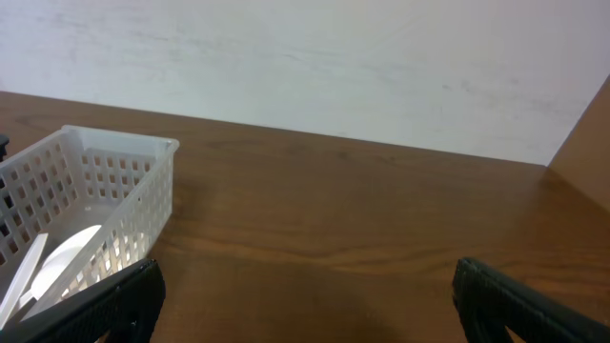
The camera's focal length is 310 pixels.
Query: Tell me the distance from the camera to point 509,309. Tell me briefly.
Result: 7.0 cm.
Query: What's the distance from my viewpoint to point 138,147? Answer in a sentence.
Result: It's roughly 32.2 cm from the lens.
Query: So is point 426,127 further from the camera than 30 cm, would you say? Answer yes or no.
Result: yes
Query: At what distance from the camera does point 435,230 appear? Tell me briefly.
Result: Approximately 41.0 cm.
